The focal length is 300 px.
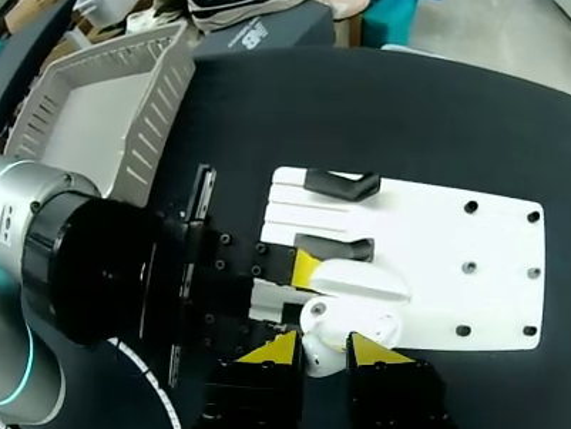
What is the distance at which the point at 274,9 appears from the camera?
0.548 meters

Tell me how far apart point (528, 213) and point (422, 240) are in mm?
133

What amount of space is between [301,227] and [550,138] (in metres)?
0.340

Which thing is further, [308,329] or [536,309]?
[536,309]

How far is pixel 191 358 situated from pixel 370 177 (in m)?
0.251

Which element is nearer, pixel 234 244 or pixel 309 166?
pixel 234 244

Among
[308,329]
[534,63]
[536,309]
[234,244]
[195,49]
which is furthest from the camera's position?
[534,63]

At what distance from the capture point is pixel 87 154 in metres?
0.387

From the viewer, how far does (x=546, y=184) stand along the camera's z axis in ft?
0.827

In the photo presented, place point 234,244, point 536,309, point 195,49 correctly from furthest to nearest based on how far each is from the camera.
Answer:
point 195,49
point 536,309
point 234,244

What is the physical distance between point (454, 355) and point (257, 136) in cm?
31.1

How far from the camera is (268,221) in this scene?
29.2cm

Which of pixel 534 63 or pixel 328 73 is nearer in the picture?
pixel 328 73

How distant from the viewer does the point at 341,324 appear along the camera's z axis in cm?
13.1

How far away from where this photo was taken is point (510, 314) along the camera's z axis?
0.725 feet

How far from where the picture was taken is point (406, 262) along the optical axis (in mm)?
257

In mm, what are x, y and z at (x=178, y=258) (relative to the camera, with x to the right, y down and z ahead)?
(-60, 24, 160)

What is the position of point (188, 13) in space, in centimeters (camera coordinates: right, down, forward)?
(-27.1, -52.1, 63.2)

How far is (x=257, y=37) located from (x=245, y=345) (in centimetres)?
59.6

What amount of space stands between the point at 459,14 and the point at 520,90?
156.9 cm

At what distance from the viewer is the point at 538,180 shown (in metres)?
0.256

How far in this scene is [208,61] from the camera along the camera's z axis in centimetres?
38.7

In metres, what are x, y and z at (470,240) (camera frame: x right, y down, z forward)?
(0.177, 0.024, 0.250)
